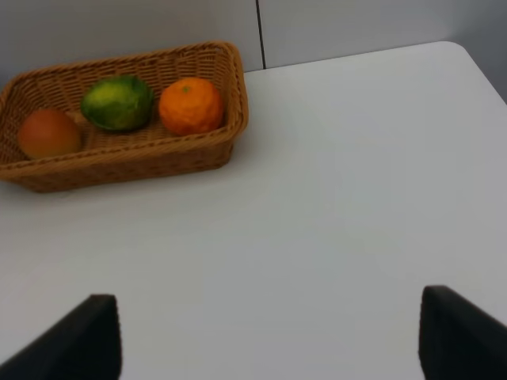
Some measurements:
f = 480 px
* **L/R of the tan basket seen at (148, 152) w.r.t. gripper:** left
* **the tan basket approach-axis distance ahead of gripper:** 37 cm
